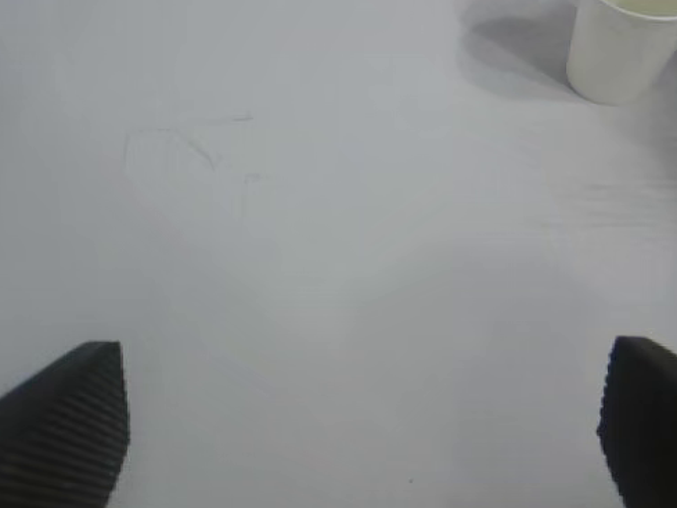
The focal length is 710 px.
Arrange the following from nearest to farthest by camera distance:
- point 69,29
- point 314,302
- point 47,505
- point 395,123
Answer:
point 47,505 → point 314,302 → point 395,123 → point 69,29

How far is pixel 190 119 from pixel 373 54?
125mm

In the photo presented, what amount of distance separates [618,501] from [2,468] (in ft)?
0.973

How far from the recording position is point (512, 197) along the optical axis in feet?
1.323

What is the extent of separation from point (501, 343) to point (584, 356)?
4.1 cm

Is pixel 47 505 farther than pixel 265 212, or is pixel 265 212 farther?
pixel 265 212

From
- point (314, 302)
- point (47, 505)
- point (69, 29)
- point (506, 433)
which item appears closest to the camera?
point (47, 505)

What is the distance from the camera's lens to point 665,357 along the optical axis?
0.354 ft

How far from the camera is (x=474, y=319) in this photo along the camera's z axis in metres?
0.366

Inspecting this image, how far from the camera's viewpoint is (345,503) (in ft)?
1.067

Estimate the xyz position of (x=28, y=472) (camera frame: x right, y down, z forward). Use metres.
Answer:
(-0.039, 0.028, 0.095)

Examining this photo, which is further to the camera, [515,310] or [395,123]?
[395,123]

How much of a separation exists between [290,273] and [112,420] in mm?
262

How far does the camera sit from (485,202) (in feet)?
1.317

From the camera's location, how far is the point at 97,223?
402 millimetres

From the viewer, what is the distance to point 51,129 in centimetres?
43.7

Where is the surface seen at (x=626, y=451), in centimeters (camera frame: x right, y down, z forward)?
(4.7, 3.2, 11.6)

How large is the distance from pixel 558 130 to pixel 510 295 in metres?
0.120

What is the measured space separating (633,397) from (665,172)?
0.339 meters

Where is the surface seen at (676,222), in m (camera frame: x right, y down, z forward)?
(0.190, -0.018, 0.393)

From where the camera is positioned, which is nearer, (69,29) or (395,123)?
(395,123)

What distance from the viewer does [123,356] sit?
362 mm

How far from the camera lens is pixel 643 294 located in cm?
37.1
